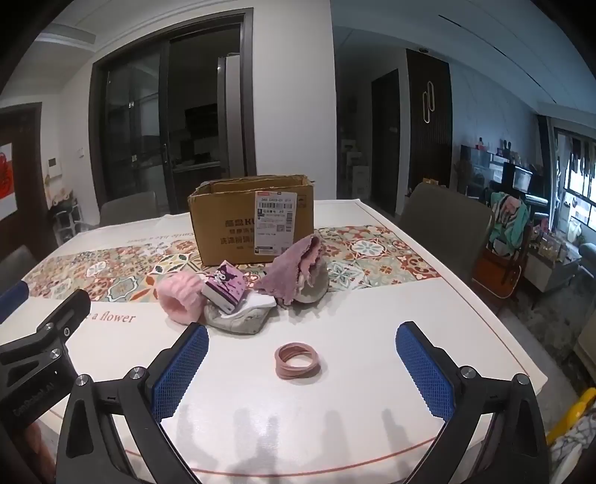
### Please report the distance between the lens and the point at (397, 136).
I'd estimate 250.5 centimeters.

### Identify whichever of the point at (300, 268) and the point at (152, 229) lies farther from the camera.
The point at (152, 229) is more distant.

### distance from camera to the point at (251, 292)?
The camera is 35.1 centimeters from the point at (251, 292).

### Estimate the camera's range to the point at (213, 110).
Depth: 294.5 centimeters.

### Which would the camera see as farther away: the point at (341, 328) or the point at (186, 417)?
It's the point at (341, 328).

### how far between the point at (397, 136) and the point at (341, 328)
They're about 301.8 centimeters apart.

